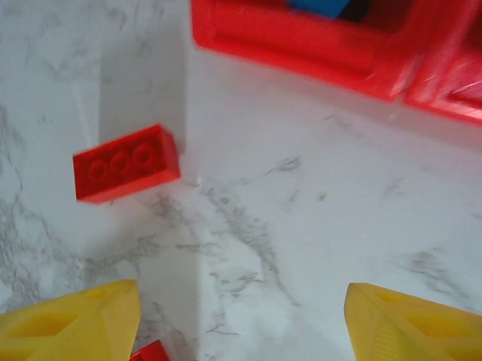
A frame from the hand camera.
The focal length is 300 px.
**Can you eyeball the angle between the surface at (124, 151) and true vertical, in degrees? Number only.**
88

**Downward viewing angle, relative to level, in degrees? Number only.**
71

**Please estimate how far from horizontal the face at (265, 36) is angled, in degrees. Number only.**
51

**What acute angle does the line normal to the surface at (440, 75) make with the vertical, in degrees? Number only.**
51

